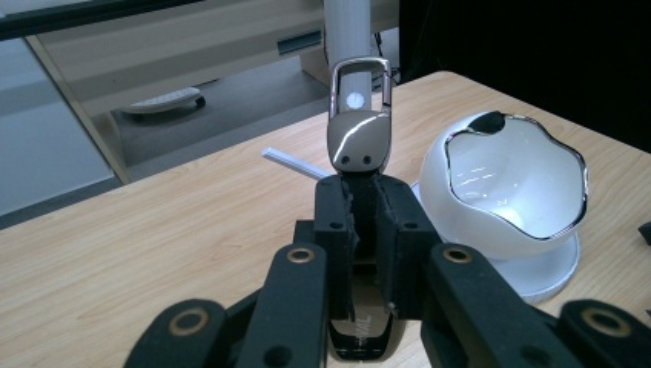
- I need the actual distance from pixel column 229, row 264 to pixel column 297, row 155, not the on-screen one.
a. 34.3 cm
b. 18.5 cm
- b. 18.5 cm
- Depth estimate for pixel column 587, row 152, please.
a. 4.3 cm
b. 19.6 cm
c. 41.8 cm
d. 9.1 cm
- c. 41.8 cm
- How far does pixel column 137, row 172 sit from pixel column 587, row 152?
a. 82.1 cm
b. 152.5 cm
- b. 152.5 cm
